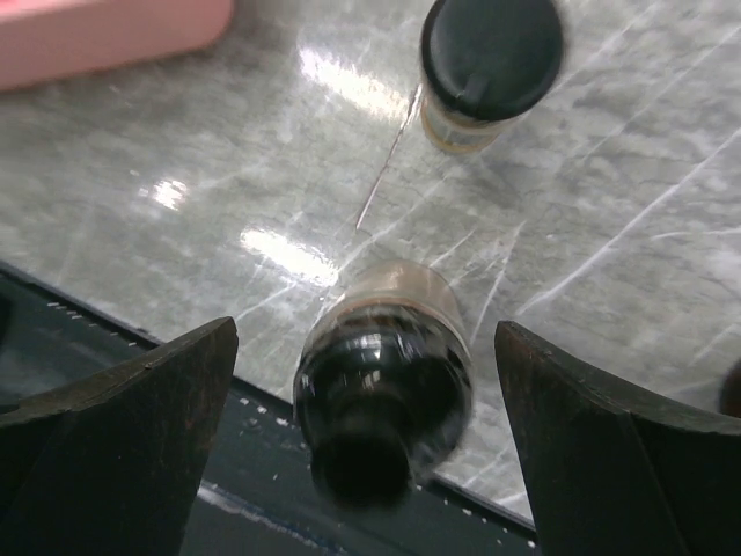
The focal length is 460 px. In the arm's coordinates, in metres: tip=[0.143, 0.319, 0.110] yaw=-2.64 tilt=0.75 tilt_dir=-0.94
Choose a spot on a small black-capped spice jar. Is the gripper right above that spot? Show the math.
Small black-capped spice jar: at (492, 52)
Going straight down, the gripper lands at: (362, 332)
Offset right in the image ≈ 0.038 m
Offset up in the image ≈ 0.082 m
Image right, in the arm's axes = (cos(yaw), sin(yaw)) = (cos(-2.64), sin(-2.64)) = (-0.877, -0.481)
Image up, in the arm's axes = (-sin(yaw), cos(yaw)) = (0.481, -0.877)
Move = offset right · image right + offset up · image up = 0.038 · (-0.877, -0.481) + 0.082 · (0.481, -0.877) = (0.006, -0.090) m
Target = tip + move = (0.143, 0.319) + (0.006, -0.090) = (0.149, 0.229) m
Length of the move = √(0.006² + (-0.090)²) = 0.090 m
Lined up (within 0.02 m)? 0.090 ≥ 0.02, so no
